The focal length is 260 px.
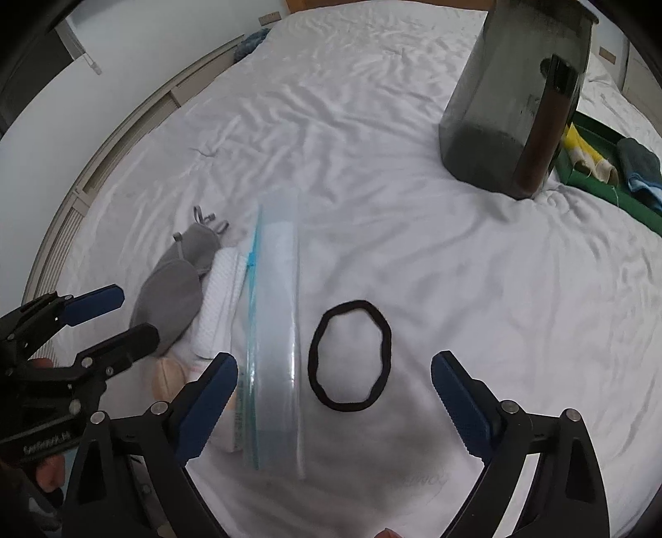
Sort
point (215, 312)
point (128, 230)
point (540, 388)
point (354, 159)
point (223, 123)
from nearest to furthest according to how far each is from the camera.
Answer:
point (540, 388), point (215, 312), point (354, 159), point (128, 230), point (223, 123)

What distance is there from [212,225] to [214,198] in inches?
1.76

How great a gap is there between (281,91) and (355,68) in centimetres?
15.5

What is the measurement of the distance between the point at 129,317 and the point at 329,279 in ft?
0.84

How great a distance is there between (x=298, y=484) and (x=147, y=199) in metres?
0.44

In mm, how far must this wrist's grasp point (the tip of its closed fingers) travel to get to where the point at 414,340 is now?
61

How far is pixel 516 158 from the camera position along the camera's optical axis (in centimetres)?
16.3

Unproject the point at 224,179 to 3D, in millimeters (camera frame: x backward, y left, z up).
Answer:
(-290, 144, 131)

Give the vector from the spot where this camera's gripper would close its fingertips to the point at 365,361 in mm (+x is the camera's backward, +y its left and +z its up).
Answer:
(-37, -18, -18)

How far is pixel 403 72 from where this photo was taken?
332 millimetres

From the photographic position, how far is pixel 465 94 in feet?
0.57

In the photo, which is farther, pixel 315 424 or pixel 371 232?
pixel 371 232

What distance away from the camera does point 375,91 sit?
0.31m

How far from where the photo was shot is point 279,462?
0.482 feet

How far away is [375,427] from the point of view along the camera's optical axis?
0.15 meters

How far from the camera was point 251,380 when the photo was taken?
0.18 m

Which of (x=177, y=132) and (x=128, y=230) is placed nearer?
(x=128, y=230)

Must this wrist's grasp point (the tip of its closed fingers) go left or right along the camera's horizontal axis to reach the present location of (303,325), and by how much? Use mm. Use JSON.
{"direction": "left", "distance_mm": 26}

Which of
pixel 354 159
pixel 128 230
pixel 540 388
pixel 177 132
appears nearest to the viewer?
pixel 540 388

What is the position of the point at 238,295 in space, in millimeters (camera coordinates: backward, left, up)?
(-214, 87, -13)

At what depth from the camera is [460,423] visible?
75mm

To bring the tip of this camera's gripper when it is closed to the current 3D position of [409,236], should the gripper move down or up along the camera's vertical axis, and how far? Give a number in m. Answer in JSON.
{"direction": "up", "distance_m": 0.072}

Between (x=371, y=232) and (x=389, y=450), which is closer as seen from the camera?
(x=389, y=450)

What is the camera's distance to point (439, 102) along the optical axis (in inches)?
10.66

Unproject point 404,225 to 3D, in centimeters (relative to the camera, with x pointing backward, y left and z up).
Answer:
(-20.2, -5.6, 4.5)

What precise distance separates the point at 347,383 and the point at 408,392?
41 millimetres

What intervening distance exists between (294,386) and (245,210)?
0.19m
